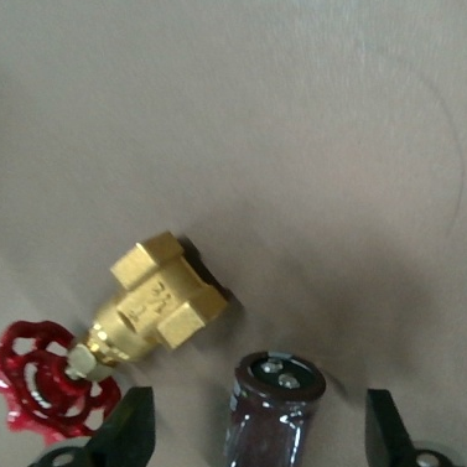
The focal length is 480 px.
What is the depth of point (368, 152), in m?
0.148
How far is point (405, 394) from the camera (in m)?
0.158
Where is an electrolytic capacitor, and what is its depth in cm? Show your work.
Position in the image: (266, 430)
Opposite edges: (225, 439), (301, 452)
Size in the image = √((301 - 225)² + (452 - 439)²) = 77 px
True size ≈ 2.4 cm
Depth = focal length · true size / size in the image = 480 · 2.4 / 77 = 15.0 cm
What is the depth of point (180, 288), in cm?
15.4
